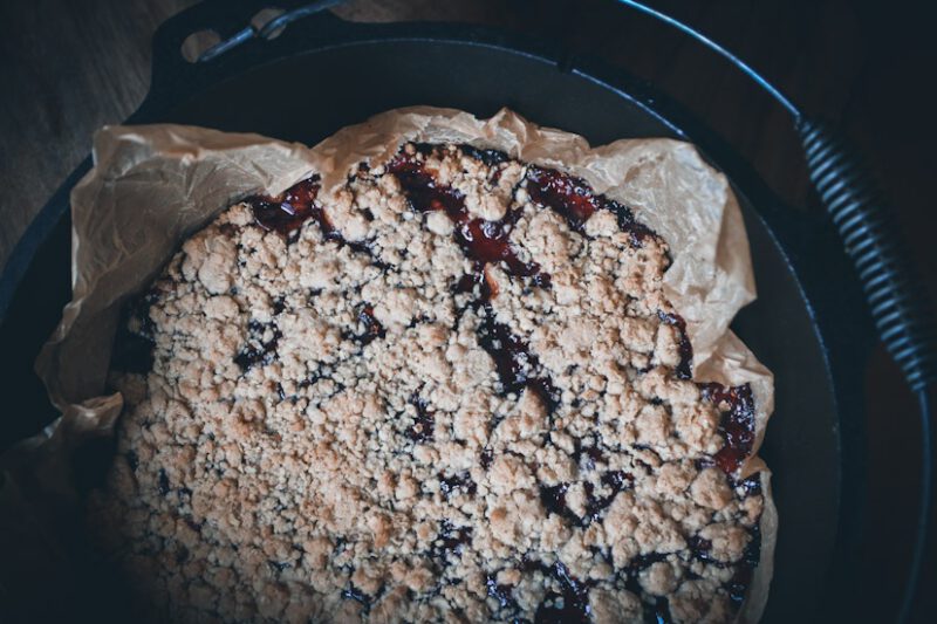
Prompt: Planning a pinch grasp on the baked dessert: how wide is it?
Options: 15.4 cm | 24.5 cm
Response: 24.5 cm

